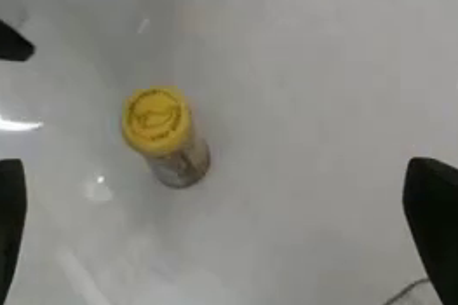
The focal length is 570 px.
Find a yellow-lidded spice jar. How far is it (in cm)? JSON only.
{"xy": [161, 131], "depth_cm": 38.4}
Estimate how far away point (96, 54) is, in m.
0.550
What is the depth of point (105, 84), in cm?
53.5
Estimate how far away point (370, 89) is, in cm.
48.3
